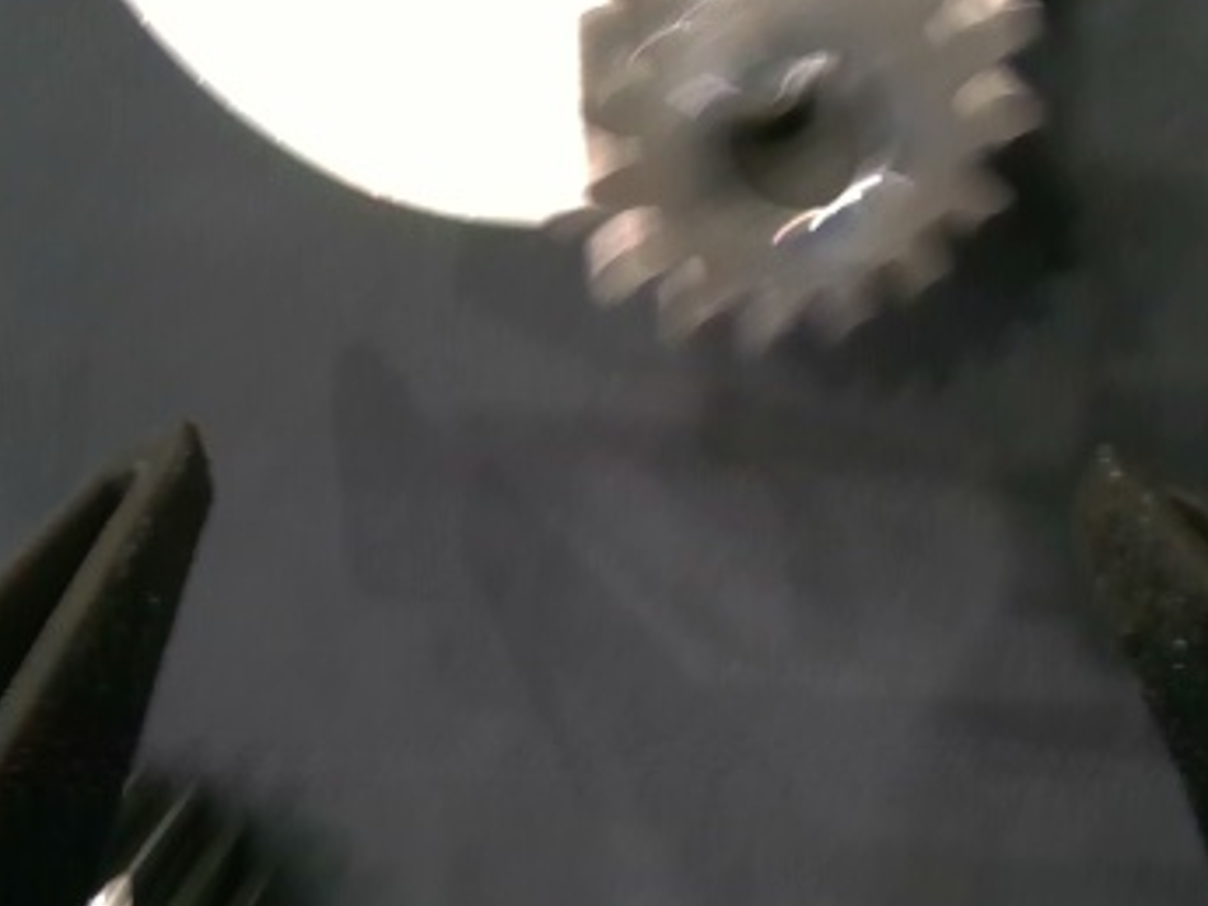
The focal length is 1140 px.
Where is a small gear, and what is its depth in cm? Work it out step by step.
Pixel: (803, 92)
Edge pixels: (584, 118), (1036, 103)
Size in the image = sqrt((1036 - 584)^2 + (118 - 103)^2) = 452 px
Actual size ≈ 4.2 cm
Depth = focal length * actual size / size in the image = 1140 * 4.2 / 452 = 10.6 cm
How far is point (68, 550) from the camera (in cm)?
10.2
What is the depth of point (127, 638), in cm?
10.0
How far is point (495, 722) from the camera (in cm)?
19.6
